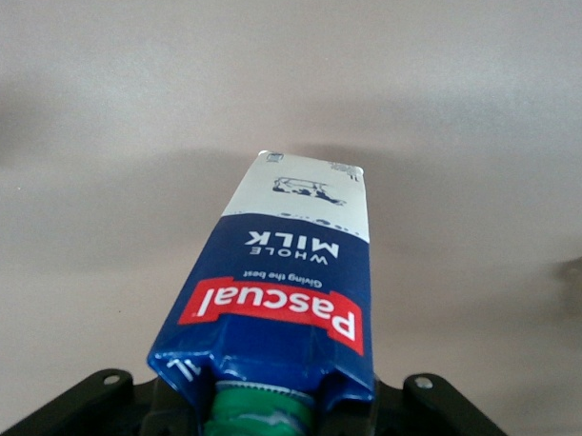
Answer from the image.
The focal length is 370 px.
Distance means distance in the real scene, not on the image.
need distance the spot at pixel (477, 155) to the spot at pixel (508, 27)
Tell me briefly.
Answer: Close to 12.1 centimetres.
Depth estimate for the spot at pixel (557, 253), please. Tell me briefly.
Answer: I'd say 41.7 centimetres.
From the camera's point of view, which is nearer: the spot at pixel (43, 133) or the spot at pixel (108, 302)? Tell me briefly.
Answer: The spot at pixel (43, 133), by the look of it.
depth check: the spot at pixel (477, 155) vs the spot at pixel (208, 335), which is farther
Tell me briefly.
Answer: That would be the spot at pixel (477, 155).
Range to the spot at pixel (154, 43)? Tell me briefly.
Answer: About 33.0 centimetres.
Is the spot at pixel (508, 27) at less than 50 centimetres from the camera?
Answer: yes
